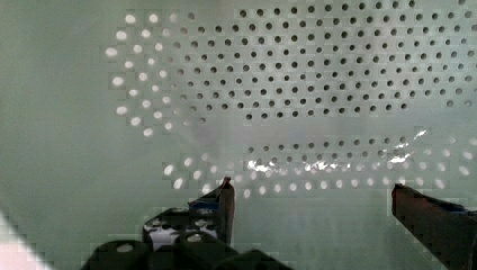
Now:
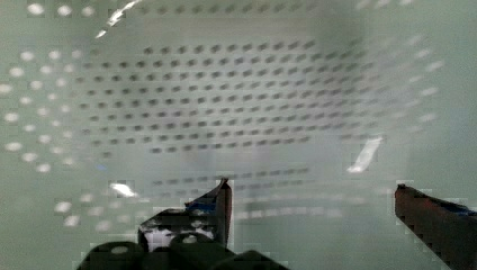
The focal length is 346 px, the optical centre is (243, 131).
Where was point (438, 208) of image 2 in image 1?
on the gripper
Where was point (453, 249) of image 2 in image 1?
on the gripper
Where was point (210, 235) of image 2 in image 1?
on the gripper
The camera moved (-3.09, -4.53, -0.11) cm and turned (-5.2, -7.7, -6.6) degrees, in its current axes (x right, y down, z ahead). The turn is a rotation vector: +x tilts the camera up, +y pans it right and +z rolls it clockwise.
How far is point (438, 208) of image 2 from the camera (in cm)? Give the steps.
Same point in image 1: it moves with the camera, so can't triangulate
Depth: about 13.6 cm
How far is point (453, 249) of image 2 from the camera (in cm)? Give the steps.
Same point in image 1: it moves with the camera, so can't triangulate
Depth: about 12.4 cm
